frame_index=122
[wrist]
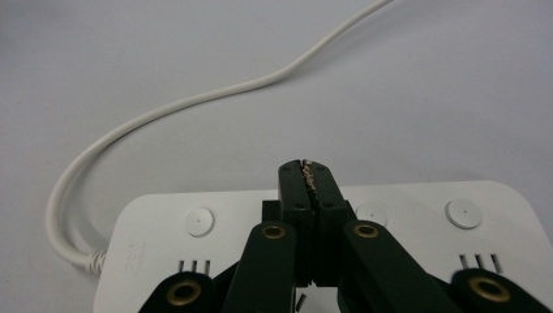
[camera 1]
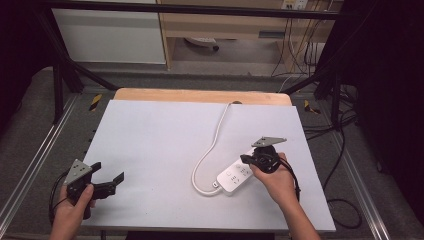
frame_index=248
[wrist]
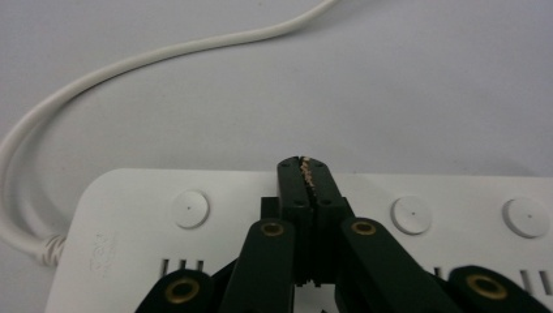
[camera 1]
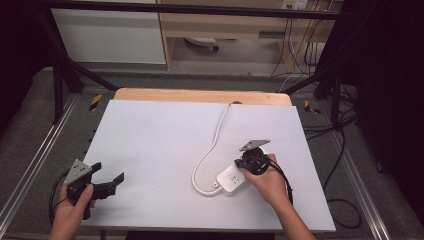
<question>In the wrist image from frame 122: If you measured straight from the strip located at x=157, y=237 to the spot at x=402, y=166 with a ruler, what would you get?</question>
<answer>Approx. 14.8 centimetres.</answer>
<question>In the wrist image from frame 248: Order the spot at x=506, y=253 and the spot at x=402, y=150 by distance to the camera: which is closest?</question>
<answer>The spot at x=506, y=253.</answer>
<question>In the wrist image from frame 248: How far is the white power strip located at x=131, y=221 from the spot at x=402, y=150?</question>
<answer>Approx. 13.2 centimetres.</answer>
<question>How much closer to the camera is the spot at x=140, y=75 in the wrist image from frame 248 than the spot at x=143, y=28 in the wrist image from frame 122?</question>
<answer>10.8 centimetres.</answer>
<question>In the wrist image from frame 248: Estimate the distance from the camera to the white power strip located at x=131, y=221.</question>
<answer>Approx. 10.8 centimetres.</answer>
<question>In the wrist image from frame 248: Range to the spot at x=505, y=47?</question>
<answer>Approx. 17.4 centimetres.</answer>
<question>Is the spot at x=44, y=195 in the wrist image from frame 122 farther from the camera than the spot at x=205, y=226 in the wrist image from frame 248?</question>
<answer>Yes.</answer>
